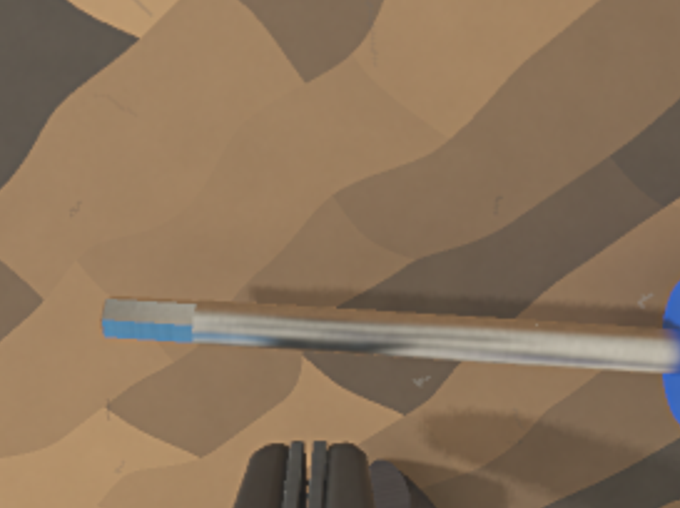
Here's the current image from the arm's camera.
**Question:** Depth estimate for the point at (120,212), please. Use centimeters. Just the number.
**Answer:** 10.0

**Question:** Tell me how far it is between the point at (409,439) and the point at (56,38). Use centimeters. Just the number.
**Answer:** 6.9

**Question:** whether the point at (53,31) is farther from the viewer than the point at (155,409)
(Y/N)
**Answer:** N

